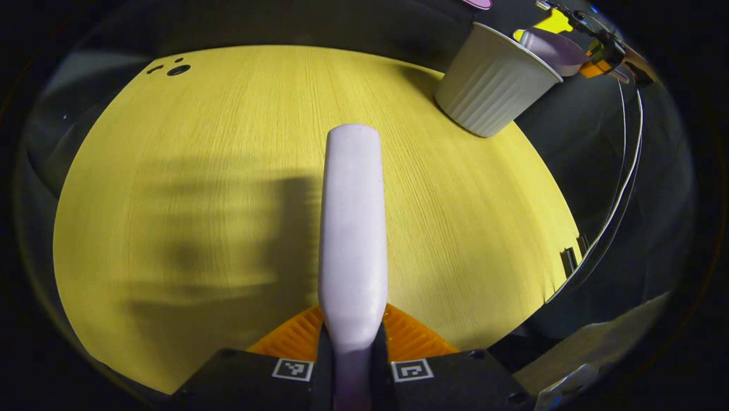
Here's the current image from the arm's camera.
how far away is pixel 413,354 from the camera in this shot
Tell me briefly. Looking through the camera, pixel 413,354 is about 7.4 cm away.
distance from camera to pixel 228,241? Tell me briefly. The scene depth at pixel 228,241 is 15.9 cm.
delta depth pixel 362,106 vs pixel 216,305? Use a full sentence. How much farther pixel 362,106 is than pixel 216,305 from the camera: 15.2 cm.
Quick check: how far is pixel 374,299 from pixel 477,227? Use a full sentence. The real-world distance between pixel 374,299 and pixel 477,227 is approximately 20.4 cm.
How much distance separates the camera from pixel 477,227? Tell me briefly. From the lens, pixel 477,227 is about 24.8 cm away.
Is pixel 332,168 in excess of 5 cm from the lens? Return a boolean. True
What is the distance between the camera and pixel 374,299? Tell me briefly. Pixel 374,299 has a depth from the camera of 9.2 cm.
